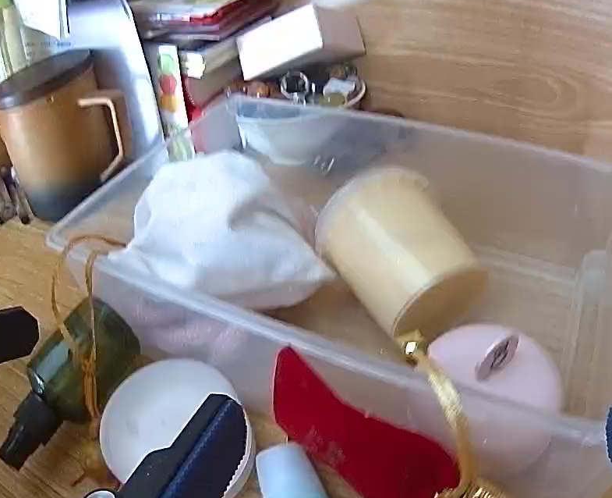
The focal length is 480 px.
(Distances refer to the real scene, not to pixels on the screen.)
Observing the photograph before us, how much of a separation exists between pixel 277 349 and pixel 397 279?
0.223 ft

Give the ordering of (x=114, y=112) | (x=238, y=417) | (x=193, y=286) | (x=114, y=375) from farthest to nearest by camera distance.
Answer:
(x=114, y=112)
(x=114, y=375)
(x=193, y=286)
(x=238, y=417)

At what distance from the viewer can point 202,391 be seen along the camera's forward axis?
0.630 ft

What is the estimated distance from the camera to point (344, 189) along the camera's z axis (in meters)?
0.23

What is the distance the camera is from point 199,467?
87mm

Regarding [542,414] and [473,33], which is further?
[473,33]

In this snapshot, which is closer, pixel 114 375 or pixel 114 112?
pixel 114 375

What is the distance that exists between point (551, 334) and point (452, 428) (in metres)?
0.13

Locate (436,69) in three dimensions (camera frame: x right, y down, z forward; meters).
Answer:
(0.099, -0.146, 0.358)

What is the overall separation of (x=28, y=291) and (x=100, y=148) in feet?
0.40

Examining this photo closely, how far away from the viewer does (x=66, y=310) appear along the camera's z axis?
0.935 feet

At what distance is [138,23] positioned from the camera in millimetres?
319

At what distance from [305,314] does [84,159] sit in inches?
8.68

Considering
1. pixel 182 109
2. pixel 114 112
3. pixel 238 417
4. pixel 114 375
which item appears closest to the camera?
pixel 238 417

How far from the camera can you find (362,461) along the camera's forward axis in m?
0.14

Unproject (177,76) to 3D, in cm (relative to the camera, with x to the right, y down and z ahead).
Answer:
(-10.0, -12.5, 33.6)

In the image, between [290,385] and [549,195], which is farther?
[549,195]

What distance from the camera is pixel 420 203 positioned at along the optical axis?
0.22 meters

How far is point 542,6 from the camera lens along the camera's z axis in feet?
0.95

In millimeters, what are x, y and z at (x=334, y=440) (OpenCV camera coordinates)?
(7, 58, 139)

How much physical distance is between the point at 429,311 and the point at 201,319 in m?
0.10

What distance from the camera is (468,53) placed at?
1.112 feet

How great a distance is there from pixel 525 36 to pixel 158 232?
28.8 cm
